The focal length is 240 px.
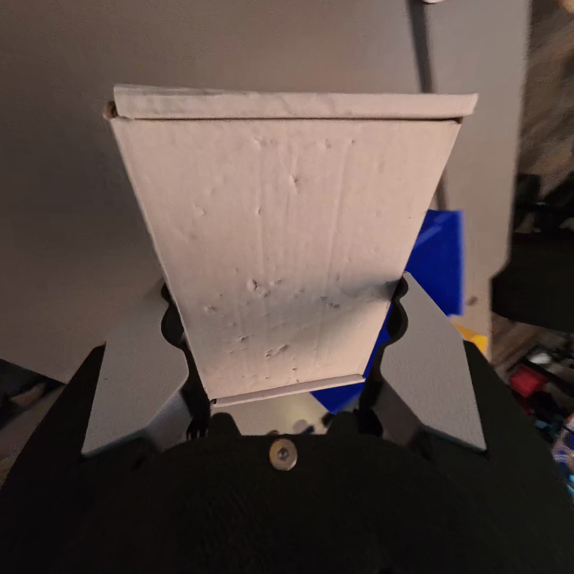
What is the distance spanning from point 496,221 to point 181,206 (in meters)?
0.637

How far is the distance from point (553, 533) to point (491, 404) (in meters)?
0.025

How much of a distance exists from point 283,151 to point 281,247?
33 millimetres

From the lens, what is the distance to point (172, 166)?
7.0 cm

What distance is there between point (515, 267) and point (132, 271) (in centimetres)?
97.7

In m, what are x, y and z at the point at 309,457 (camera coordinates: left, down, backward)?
(-0.005, 0.035, -0.050)

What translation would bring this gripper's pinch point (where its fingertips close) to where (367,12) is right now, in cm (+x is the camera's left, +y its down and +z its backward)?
(-8.4, -26.5, -9.1)

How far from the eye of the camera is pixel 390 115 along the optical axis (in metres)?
0.073

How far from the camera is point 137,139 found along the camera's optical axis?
0.065 meters

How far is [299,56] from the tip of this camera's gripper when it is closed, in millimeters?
234

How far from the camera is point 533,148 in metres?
1.476

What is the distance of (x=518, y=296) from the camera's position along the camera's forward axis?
2.675ft

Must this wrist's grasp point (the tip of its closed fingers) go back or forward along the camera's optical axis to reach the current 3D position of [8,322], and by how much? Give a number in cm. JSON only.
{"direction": "forward", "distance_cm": 9.7}

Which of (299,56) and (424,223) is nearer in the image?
(299,56)

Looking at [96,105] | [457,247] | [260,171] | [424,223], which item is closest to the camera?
[260,171]

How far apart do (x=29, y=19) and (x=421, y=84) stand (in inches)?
14.95

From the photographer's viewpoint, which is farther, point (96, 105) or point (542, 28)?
point (542, 28)

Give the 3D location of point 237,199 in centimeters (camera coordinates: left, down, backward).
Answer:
(1.6, -2.9, -7.9)

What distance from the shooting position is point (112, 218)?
0.243 meters

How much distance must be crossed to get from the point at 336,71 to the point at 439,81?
0.504ft

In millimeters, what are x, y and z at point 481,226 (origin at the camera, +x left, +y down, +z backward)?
(-390, -122, -484)

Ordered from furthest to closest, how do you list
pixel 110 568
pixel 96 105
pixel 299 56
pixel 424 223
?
pixel 424 223
pixel 299 56
pixel 96 105
pixel 110 568

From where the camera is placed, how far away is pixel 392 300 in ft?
0.401

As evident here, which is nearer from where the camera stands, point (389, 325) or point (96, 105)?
point (389, 325)

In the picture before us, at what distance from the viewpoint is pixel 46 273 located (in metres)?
0.243

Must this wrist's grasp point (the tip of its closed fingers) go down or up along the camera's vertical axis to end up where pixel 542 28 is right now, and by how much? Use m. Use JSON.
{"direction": "up", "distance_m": 1.191}

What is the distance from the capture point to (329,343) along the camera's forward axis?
0.441ft
